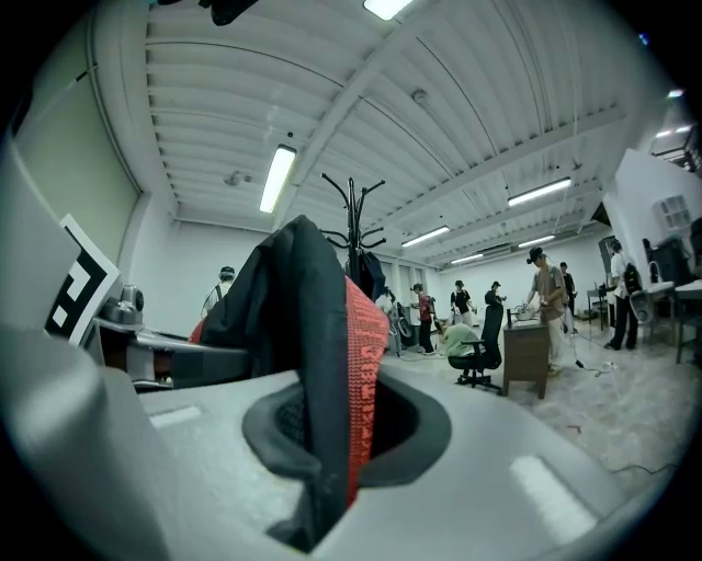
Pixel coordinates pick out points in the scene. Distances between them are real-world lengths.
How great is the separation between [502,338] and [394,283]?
3.259m

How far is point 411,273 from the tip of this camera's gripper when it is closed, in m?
4.941

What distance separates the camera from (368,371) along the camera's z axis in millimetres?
82

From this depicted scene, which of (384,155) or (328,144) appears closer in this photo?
(328,144)

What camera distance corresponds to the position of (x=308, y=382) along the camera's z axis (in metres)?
0.078

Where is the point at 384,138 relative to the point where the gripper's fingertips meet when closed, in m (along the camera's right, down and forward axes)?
(0.363, -1.644, 1.409)

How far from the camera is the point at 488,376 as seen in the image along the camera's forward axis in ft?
4.938

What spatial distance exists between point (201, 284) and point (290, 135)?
2.646m

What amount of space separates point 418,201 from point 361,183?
1045 millimetres

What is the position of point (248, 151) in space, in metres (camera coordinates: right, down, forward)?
(-1.220, -1.496, 1.454)

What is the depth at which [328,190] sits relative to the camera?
93.08 inches

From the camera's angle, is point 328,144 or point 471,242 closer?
point 328,144

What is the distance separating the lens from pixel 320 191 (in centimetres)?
236.8

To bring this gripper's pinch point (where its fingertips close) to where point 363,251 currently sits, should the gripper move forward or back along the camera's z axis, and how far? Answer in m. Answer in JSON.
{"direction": "forward", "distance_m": 0.582}

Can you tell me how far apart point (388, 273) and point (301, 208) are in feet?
9.564

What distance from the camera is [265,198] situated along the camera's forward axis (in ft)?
6.072

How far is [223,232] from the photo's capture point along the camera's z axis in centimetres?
256.3

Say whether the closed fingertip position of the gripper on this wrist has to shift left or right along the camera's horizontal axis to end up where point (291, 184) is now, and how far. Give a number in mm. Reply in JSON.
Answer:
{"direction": "left", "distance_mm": 795}

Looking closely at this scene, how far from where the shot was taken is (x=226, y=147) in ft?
4.285

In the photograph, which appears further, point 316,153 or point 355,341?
point 316,153

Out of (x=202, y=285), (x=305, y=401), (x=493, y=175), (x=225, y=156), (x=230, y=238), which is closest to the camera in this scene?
(x=305, y=401)

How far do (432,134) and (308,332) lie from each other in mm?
2315

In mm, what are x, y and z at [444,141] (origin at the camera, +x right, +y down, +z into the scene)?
(1092, -1638, 1474)

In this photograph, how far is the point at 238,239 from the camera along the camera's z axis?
2727 mm

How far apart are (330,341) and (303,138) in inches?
84.23

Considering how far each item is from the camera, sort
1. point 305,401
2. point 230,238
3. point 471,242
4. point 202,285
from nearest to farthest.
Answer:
point 305,401, point 202,285, point 230,238, point 471,242

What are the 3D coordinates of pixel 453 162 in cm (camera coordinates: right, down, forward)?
(137.5, -159.8, 177.4)
